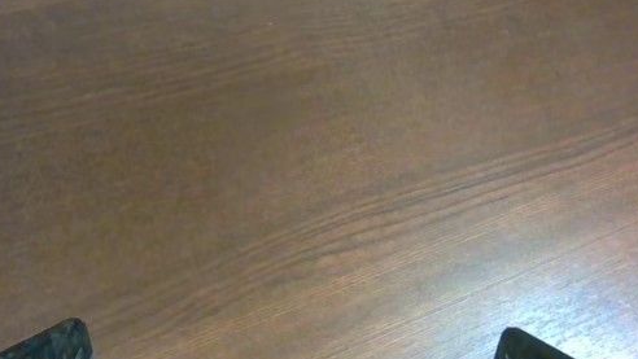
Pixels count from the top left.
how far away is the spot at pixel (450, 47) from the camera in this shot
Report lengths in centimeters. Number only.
42.0
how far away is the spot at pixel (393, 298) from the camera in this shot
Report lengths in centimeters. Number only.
34.5
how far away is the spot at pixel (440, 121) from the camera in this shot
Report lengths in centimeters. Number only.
39.7
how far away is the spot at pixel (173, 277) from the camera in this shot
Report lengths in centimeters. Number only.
30.8
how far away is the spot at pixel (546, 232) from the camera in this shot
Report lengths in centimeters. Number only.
39.6
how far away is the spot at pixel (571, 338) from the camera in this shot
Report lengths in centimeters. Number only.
37.6
